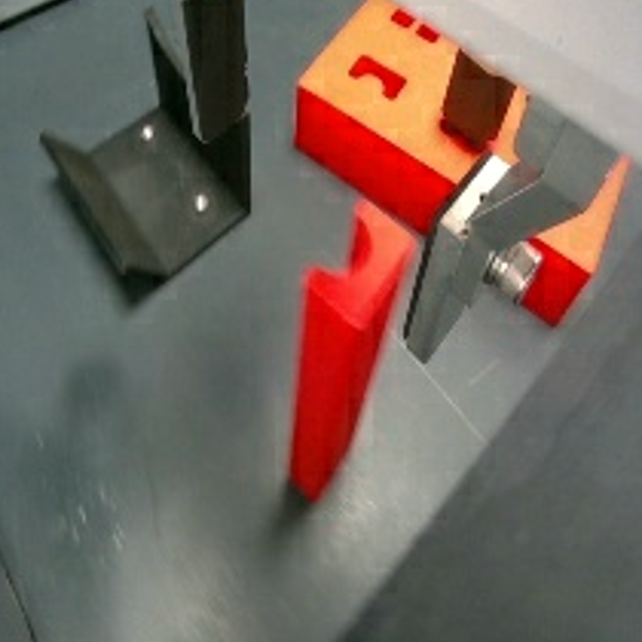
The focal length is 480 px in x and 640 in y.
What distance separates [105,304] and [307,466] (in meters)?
0.171

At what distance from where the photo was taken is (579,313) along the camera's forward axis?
35.7 cm

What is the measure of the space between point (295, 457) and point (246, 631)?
0.238 ft

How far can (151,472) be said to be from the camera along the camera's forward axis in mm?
280

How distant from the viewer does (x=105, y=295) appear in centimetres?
32.6

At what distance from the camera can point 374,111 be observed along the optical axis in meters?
0.354

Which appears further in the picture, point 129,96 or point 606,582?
point 129,96

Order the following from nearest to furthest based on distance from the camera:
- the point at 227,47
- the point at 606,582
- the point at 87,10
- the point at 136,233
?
1. the point at 227,47
2. the point at 606,582
3. the point at 136,233
4. the point at 87,10

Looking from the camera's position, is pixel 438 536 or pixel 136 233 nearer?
pixel 438 536

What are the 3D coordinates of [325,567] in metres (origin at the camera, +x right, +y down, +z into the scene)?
(0.002, 0.103, 0.270)

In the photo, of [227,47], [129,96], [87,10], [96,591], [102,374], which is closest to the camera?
[227,47]

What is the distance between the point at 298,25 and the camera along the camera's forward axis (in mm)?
473

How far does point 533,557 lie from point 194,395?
0.200m

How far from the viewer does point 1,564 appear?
24.3cm

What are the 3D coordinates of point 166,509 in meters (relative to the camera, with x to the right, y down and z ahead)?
(-0.090, 0.082, 0.273)

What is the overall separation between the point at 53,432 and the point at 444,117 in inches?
12.33

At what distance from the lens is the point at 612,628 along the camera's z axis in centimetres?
19.3

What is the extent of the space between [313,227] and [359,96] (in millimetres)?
82

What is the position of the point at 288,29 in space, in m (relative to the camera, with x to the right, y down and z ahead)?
(-0.032, -0.220, 0.469)

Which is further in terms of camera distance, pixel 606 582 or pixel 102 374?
pixel 102 374

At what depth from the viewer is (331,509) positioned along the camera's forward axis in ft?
0.930

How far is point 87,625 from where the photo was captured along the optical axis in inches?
9.65

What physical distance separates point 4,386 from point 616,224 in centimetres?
46.2
